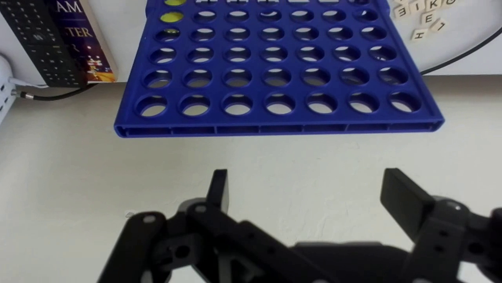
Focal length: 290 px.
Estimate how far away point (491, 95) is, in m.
0.561
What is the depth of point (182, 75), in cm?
25.1
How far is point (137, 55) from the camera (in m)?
0.263
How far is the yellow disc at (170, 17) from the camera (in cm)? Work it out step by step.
True size ≈ 2.3 cm
Opposite edges: (160, 17), (182, 17)
Apparent size = 182 − 160 = 22 px
Depth = focal length × true size / apparent size = 290 × 2.3 / 22 = 30.3 cm
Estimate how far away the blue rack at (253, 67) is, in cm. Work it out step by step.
True size ≈ 25.1 cm
Opposite edges: (132, 68), (413, 63)
Apparent size = √((413 − 132)² + (68 − 63)²) = 281 px
Depth = focal length × true size / apparent size = 290 × 25.1 / 281 = 25.9 cm
